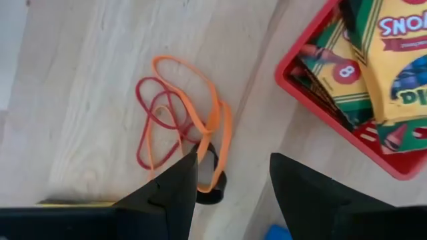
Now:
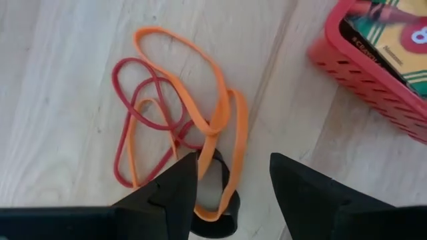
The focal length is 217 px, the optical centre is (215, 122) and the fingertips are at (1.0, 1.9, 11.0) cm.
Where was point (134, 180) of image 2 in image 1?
[151, 164]
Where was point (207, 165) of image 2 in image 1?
[203, 154]
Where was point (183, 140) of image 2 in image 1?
[186, 136]
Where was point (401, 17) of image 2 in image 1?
[334, 58]
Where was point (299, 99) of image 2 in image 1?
[270, 108]
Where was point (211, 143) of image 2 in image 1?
[207, 139]
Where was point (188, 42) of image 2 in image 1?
[191, 66]
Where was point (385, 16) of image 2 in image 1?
[324, 57]
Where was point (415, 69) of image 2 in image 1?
[341, 93]
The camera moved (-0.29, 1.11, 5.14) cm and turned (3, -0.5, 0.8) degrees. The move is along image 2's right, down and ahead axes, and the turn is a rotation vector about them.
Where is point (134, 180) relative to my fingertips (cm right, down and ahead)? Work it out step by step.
Same point in image 1: (151, 164)
Lens distortion: small
Corrected for the turn = (151, 164) rotated by (-3, 0.5, -0.8) degrees = (153, 177)
Parallax in x = 153 - 134 = 19 px
Pixels from centre = 153 - 215 = -62 px
Depth = (focal length × move right - pixels from centre × move ahead) / parallax = (217 × (-0.29) - (-62) × 5.14) / 19 = (-62.93 - (-318.68)) / 19 = 255.75 / 19 = 13.5 cm
Right of the camera = (x - centre x) × depth / focal length = (134 - 215) × 13.5 / 217 = -5.0 cm
Down from the camera = (y - centre y) × depth / focal length = (180 - 122) × 13.5 / 217 = 3.6 cm
From the fingertips = (right, down, depth) - fingertips = (-5.0, 3.6, 13.5) - (1.0, 1.9, 11.0) = (-6.0, 1.7, 2.5) cm
Would the fingertips close on that exact spot? no
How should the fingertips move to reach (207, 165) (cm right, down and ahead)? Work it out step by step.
Same point in image 1: (203, 154)
Lens distortion: small
Corrected for the turn = (203, 154) rotated by (-3, 0.5, -0.8) degrees = (205, 166)
Parallax in x = 205 - 207 = -2 px, too small to triangulate
Depth by eye ≈ 13.0 cm
Right of the camera = (x - centre x) × depth / focal length = (207 - 215) × 13.0 / 217 = -0.5 cm
Down from the camera = (y - centre y) × depth / focal length = (165 - 122) × 13.0 / 217 = 2.6 cm
From the fingertips = (right, down, depth) - fingertips = (-0.5, 2.6, 13.0) - (1.0, 1.9, 11.0) = (-1.5, 0.7, 2.0) cm
Would the fingertips close on that exact spot? no
